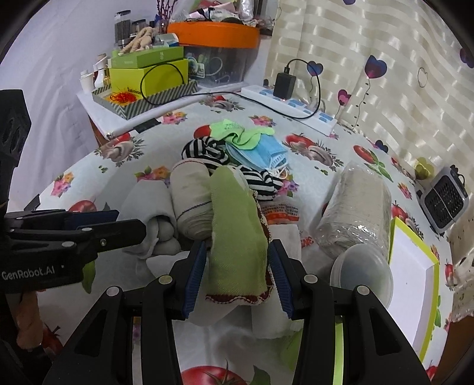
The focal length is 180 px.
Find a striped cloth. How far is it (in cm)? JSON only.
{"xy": [206, 149], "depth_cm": 22.6}
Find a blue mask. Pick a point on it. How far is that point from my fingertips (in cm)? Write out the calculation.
Where the fingertips would meet: pixel (237, 249), depth ≈ 12.9 cm
Blue mask: pixel (269, 154), depth ≈ 22.2 cm
Forward = object depth − fingertip depth = 22.2 − 12.9 = 9.3 cm
Right of the fingertips ≈ 4.1 cm
Down from the fingertips ≈ -9.2 cm
Straight-line distance = √(forward² + right² + down²) = √(9.3² + 4.1² + (-9.2)²) = 13.7 cm
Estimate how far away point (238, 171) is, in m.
0.153
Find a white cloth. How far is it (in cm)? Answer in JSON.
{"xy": [148, 201], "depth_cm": 14.5}
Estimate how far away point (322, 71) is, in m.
0.363
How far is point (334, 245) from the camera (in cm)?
16.2
